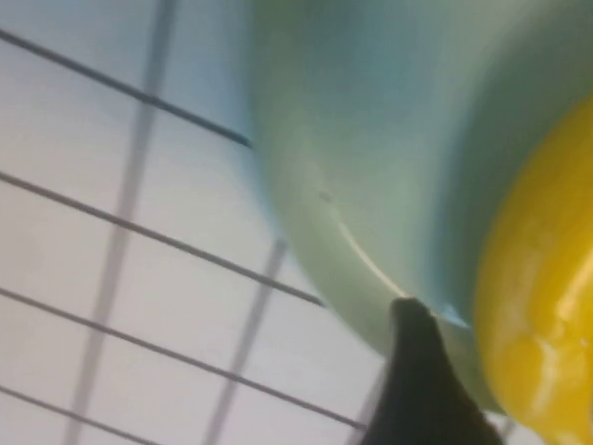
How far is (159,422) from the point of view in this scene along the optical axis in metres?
0.227

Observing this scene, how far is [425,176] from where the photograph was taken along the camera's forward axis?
18.7 cm

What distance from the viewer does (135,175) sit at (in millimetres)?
190

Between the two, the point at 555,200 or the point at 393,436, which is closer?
the point at 393,436

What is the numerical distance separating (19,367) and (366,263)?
0.131 meters

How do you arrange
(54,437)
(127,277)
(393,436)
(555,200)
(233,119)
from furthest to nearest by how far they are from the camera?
(54,437) > (127,277) > (233,119) > (555,200) > (393,436)

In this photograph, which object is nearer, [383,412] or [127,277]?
[383,412]

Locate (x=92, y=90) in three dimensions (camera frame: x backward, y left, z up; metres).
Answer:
(-0.180, 0.060, 0.039)

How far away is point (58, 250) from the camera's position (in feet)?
0.659

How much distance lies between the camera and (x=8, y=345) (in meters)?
0.216

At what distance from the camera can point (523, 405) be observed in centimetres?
17.8

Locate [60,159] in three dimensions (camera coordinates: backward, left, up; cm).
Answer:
(-18.8, 7.3, 2.0)

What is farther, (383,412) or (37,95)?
(37,95)

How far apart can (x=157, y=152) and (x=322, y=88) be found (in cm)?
5.5

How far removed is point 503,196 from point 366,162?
44 millimetres

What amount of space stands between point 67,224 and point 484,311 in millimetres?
134

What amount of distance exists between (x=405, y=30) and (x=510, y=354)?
0.097 m

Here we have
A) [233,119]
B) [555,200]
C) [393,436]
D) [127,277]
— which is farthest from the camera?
[127,277]

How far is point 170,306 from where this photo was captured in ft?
0.685

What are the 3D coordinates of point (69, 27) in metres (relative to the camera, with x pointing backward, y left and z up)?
(-0.172, 0.064, 0.055)

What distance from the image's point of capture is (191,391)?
222 millimetres

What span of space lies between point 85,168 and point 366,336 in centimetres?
10.8

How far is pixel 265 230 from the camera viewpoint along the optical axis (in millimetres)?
197
